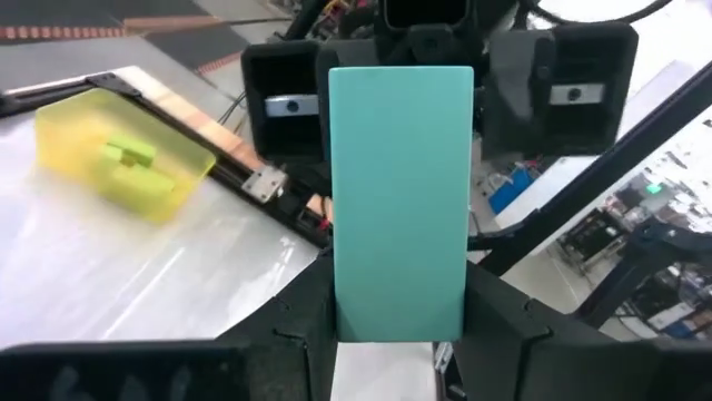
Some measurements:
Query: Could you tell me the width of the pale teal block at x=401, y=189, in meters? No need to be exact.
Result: Roughly 0.03 meters
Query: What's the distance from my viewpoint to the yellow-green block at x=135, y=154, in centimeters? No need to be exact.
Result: Roughly 51 centimeters
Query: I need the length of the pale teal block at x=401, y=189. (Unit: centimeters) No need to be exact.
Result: Roughly 6 centimeters
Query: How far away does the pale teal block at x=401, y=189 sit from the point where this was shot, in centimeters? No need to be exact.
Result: Roughly 8 centimeters
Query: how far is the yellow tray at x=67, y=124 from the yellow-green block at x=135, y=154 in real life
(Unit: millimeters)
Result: Roughly 85 millimeters
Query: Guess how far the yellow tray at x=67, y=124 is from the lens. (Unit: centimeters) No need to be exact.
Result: Roughly 44 centimeters
